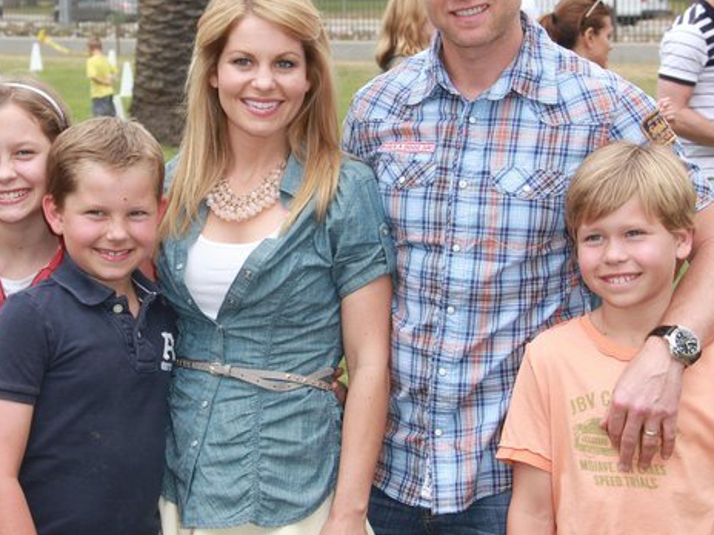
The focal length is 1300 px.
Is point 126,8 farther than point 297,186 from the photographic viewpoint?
Yes

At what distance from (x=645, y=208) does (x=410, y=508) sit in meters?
0.84

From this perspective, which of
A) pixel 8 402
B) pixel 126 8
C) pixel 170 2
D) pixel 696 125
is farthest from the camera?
pixel 126 8

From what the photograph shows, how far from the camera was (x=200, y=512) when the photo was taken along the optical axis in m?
2.76

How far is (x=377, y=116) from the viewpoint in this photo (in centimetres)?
290

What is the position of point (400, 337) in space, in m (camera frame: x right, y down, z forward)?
(0.09, 0.15, 2.83)

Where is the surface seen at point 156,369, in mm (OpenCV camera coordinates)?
(-426, 217, 2755)

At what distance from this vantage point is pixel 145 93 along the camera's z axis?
14383mm

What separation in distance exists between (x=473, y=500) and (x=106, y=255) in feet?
3.06

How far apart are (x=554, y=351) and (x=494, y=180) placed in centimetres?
37

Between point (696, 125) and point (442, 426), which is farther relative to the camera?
point (696, 125)

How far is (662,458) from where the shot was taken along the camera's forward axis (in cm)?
258

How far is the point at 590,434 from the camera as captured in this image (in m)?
2.64

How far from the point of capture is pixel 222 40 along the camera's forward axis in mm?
2796

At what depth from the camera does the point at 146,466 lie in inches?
108

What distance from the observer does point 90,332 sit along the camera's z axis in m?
2.69

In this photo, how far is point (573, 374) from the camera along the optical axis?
8.73 ft

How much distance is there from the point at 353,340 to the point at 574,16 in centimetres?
425

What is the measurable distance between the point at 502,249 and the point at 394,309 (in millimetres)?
289

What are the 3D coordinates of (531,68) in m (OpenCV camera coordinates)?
(0.37, -0.42, 2.76)

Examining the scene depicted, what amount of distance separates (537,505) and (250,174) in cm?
93

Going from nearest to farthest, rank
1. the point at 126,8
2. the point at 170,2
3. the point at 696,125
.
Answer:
the point at 696,125
the point at 170,2
the point at 126,8

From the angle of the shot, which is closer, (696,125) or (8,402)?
(8,402)
